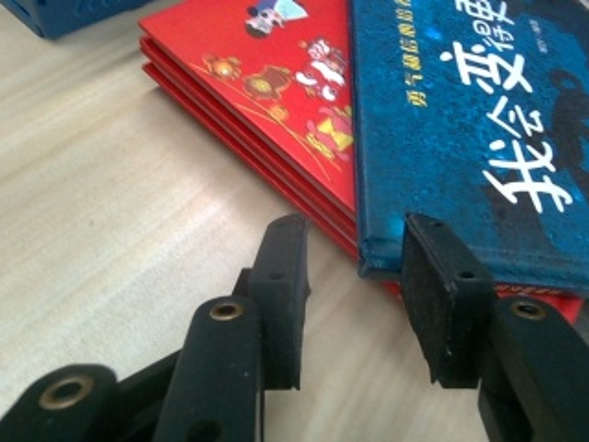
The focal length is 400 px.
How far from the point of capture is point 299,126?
137mm

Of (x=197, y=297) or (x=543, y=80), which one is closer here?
(x=197, y=297)

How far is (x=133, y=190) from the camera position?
138mm

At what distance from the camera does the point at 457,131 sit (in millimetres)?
122

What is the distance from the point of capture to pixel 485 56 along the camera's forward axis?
0.157 metres

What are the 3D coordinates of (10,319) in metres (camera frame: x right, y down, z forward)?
(-0.078, 0.027, 0.113)

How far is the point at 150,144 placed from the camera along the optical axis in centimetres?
14.8

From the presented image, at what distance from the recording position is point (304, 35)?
6.22 inches

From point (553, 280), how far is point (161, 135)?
134 mm

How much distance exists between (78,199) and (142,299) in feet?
0.132

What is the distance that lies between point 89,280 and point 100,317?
0.039 feet

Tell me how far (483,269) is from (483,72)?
0.358 feet

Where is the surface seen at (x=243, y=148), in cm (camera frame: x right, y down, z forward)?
(-1.8, -2.7, 14.6)

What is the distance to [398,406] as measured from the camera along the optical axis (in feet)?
0.407

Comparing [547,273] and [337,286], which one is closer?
[547,273]

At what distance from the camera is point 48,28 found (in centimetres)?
15.9

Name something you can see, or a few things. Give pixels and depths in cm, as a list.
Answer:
- red books (267, 83): 14.3 cm

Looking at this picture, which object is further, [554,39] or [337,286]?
[554,39]
